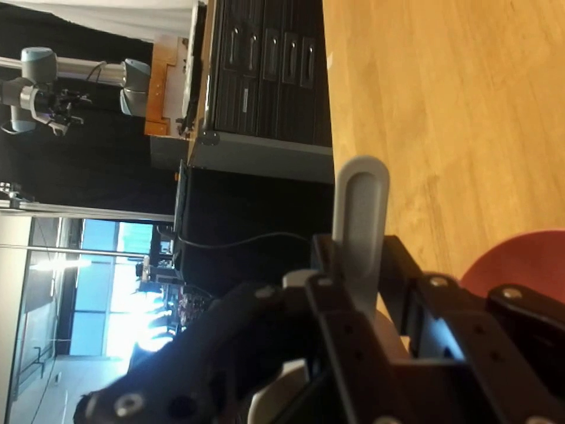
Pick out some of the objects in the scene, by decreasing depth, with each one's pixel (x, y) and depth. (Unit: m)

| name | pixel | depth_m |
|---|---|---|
| window | [110, 316] | 5.135 |
| fluorescent light fixture | [54, 264] | 4.769 |
| black tool chest | [268, 79] | 1.608 |

